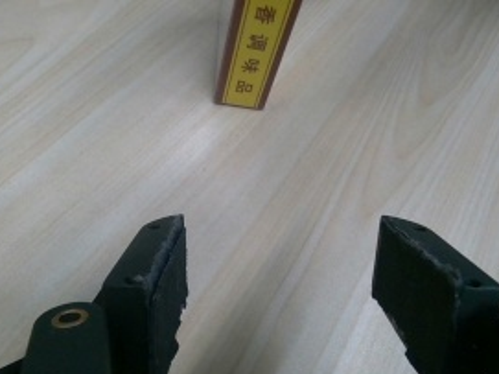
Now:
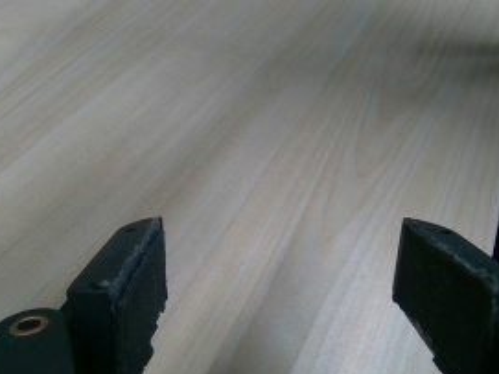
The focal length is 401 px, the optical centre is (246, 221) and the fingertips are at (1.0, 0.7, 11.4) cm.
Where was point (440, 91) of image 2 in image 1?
[482, 74]
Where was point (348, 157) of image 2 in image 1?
[388, 138]
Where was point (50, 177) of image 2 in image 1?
[104, 146]
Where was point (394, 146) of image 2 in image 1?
[434, 129]
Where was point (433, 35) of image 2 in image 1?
[477, 19]
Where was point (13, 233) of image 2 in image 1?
[71, 195]
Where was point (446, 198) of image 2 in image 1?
[485, 181]
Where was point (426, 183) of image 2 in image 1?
[465, 165]
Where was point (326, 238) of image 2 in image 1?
[365, 215]
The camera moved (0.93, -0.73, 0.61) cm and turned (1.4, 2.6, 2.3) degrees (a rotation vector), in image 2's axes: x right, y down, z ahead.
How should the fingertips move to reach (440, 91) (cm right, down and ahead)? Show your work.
Same point in image 1: (482, 74)
Lens distortion: small
Without the rotation = (482, 74) rotated by (-1.4, -2.6, -2.3) degrees = (451, 80)
Shift in x = 451 - 440 = 11 px
Pixels from centre = 451 - 246 = 205 px
Depth = (focal length × move right - pixels from centre × move ahead) / shift = (401 × 0.93 - 205 × 0.61) / 11 = (372.93 - 125.05) / 11 = 247.88 / 11 = 22.5 cm
Right of the camera ≈ 11.0 cm
Down from the camera ≈ -7.4 cm
Offset = (right, down, depth) - fingertips = (11.0, -7.4, 22.5) - (1.0, 0.7, 11.4) = (10.0, -8.1, 11.1) cm
Would the fingertips close on that exact spot? no
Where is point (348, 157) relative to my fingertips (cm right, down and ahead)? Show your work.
Same point in image 1: (388, 138)
Lens distortion: small
Without the rotation = (388, 138) rotated by (-1.4, -2.6, -2.3) degrees = (364, 144)
Shift in x = 364 - 348 = 16 px
Pixels from centre = 364 - 246 = 118 px
Depth = (focal length × move right - pixels from centre × move ahead) / shift = (401 × 0.93 - 118 × 0.61) / 16 = (372.93 - 71.98) / 16 = 300.95 / 16 = 18.8 cm
Right of the camera = (x - centre x) × depth / focal length = (348 - 246) × 18.8 / 401 = 4.8 cm
Down from the camera = (y - centre y) × depth / focal length = (157 - 221) × 18.8 / 401 = -3.0 cm
Offset = (right, down, depth) - fingertips = (4.8, -3.0, 18.8) - (1.0, 0.7, 11.4) = (3.8, -3.7, 7.4) cm
Would the fingertips close on that exact spot? no
